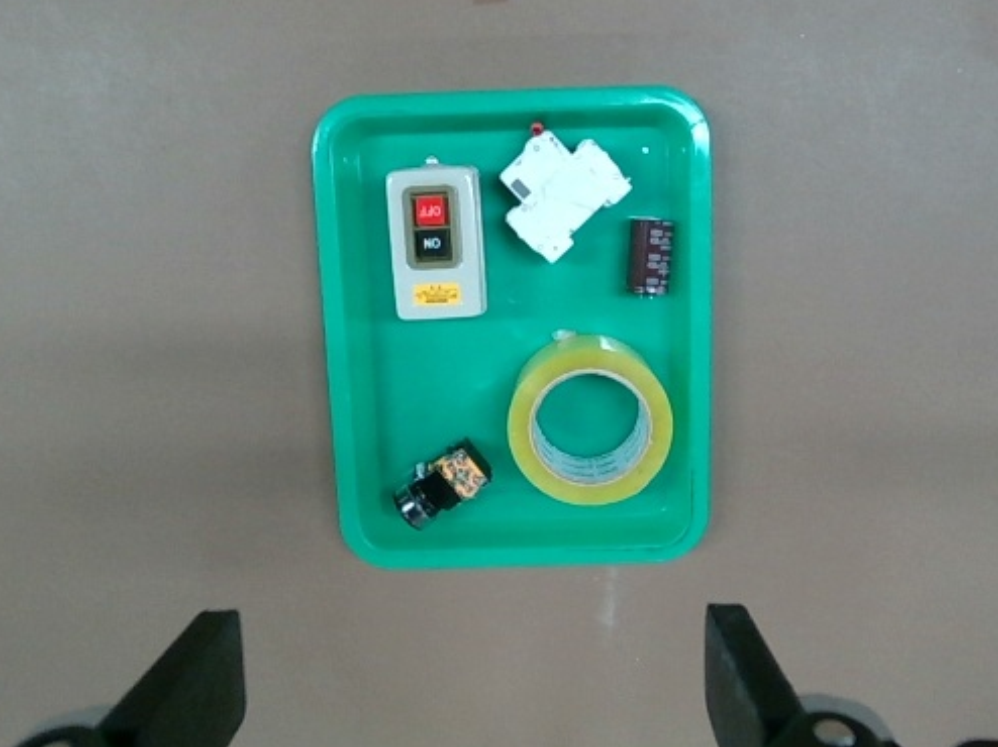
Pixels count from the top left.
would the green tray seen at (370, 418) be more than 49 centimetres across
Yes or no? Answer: No
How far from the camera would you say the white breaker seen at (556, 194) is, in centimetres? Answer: 51.2 centimetres
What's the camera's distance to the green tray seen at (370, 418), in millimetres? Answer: 565 millimetres
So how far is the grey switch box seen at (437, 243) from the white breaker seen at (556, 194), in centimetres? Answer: 8.4 centimetres
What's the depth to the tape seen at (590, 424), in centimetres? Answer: 57.4 centimetres
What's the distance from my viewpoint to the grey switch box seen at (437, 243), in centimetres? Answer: 50.1 centimetres
